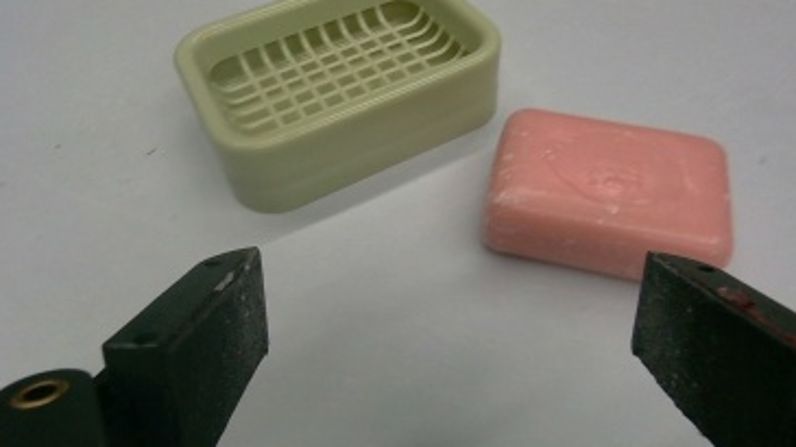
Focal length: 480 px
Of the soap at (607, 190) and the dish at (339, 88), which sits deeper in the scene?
The dish
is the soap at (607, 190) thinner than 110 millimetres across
Yep
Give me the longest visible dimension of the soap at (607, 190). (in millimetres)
75 millimetres
